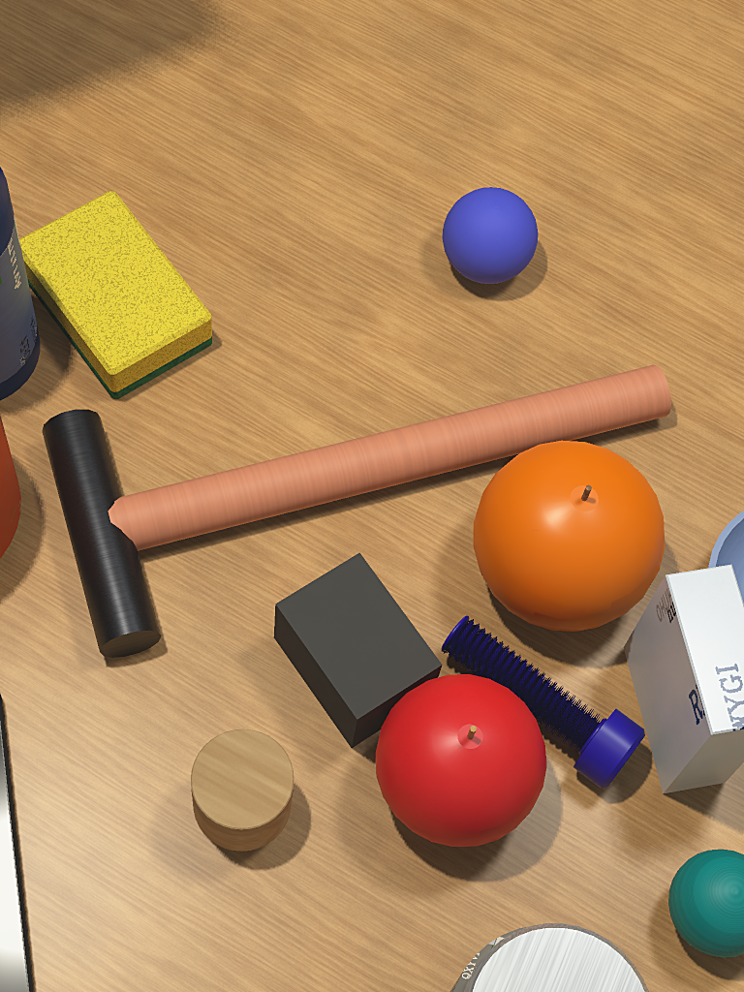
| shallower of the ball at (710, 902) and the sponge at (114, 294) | the ball |
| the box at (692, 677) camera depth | 67.5 cm |
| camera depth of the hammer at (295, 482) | 76.3 cm |
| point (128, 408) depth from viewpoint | 80.0 cm |
